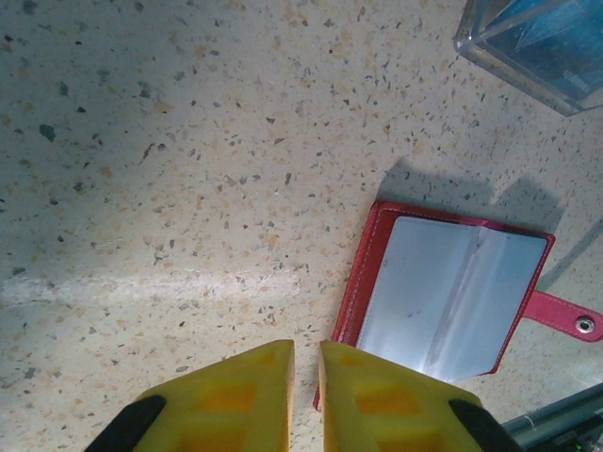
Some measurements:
### Of pixel [533, 155] and pixel [31, 354], is the latter farther from the camera?
Nope.

### How far is pixel [456, 366] from me, looking through this camera? Measure in cm. Answer in a sentence.
The depth is 22.0 centimeters.

### What's the distance from my viewpoint to pixel [166, 388]? Measure in cm. Tell me briefly.
Somewhere near 6.7 centimeters.

### does pixel [579, 40] exceed 7 centimeters in distance from the camera
Yep.

### depth of pixel [187, 126]
Measure in cm. Tell me briefly.
11.1 centimeters or so.

